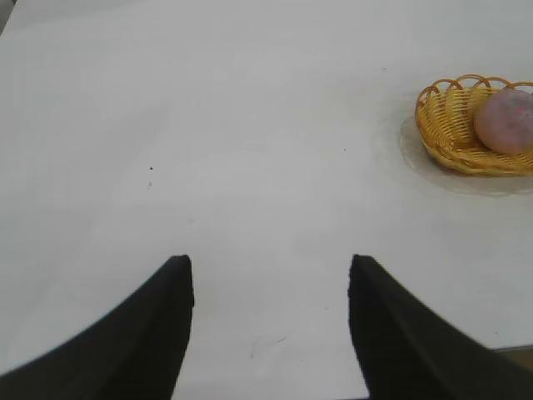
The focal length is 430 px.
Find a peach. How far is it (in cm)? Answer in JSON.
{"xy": [505, 122], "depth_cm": 39.1}
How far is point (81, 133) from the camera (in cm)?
42.6
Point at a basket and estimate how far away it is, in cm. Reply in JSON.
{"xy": [441, 133], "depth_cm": 42.0}
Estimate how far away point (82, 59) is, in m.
0.49
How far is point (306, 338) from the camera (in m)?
0.32
